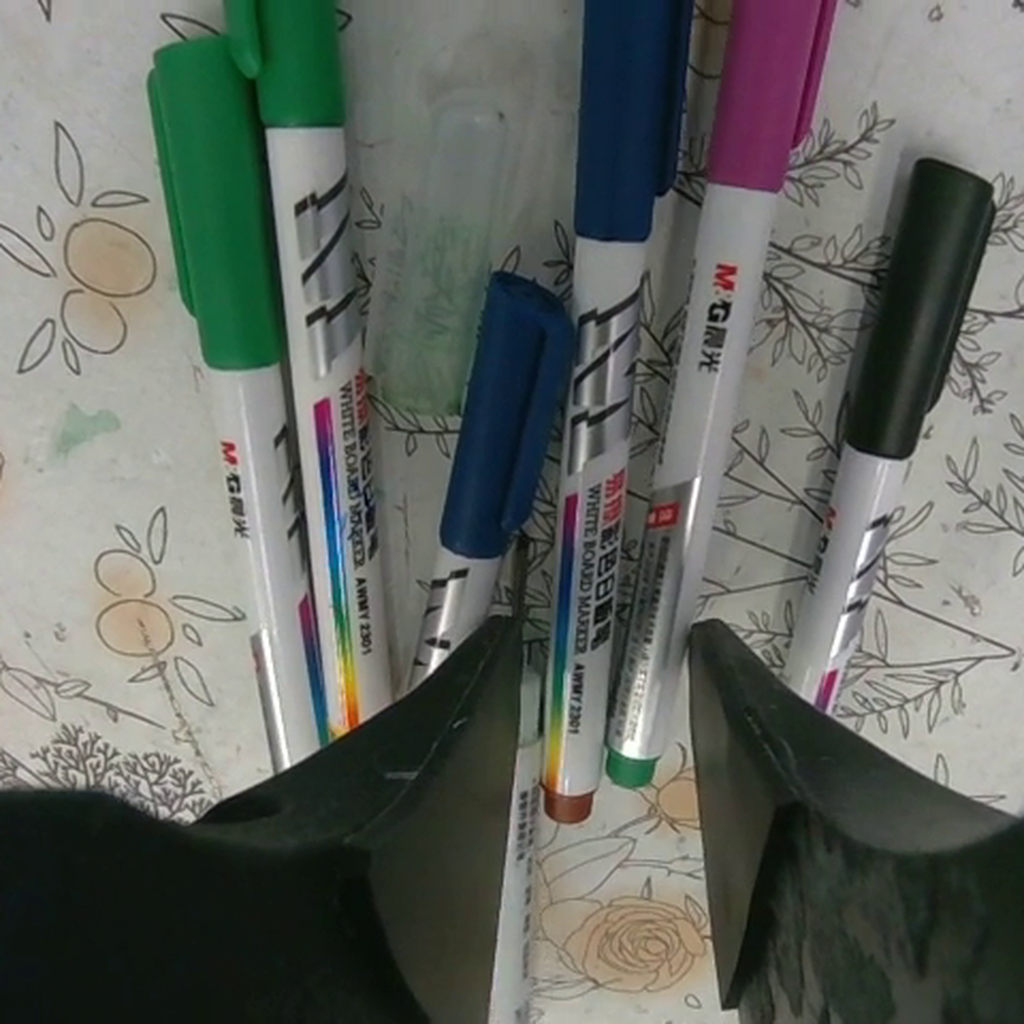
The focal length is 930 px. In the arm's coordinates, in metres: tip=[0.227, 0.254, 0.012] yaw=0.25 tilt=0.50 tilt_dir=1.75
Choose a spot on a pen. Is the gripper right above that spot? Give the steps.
Pen: pixel (944, 229)
Where the gripper would land: (605, 634)
Error right in the picture ≈ 0.047 m
Error up in the picture ≈ 0.062 m
Picture right, in the arm's axes = (cos(yaw), sin(yaw)) = (cos(0.25), sin(0.25)) = (0.969, 0.247)
Picture up, in the arm's axes = (-sin(yaw), cos(yaw)) = (-0.247, 0.969)
Move = error right × picture right + error up × picture up = 0.047 × (0.969, 0.247) + 0.062 × (-0.247, 0.969) = (0.030, 0.072) m
Goal = tip + move = (0.227, 0.254) + (0.030, 0.072) = (0.257, 0.326) m
Length of the move = √(0.030² + 0.072²) = 0.078 m
Lined up (within 0.02 m)? 0.078 ≥ 0.02, so no
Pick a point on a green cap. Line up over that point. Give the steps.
Green cap: pixel (208, 133)
Where the gripper would land: (605, 634)
Error right in the picture ≈ -0.050 m
Error up in the picture ≈ 0.076 m
Picture right, in the arm's axes = (cos(yaw), sin(yaw)) = (cos(0.25), sin(0.25)) = (0.969, 0.247)
Picture up, in the arm's axes = (-sin(yaw), cos(yaw)) = (-0.247, 0.969)
Move = error right × picture right + error up × picture up = -0.050 × (0.969, 0.247) + 0.076 × (-0.247, 0.969) = (-0.067, 0.061) m
Goal = tip + move = (0.227, 0.254) + (-0.067, 0.061) = (0.160, 0.315) m
Length of the move = √((-0.067)² + 0.061²) = 0.091 m
Already lined up (within 0.02 m)? 0.091 ≥ 0.02, so no
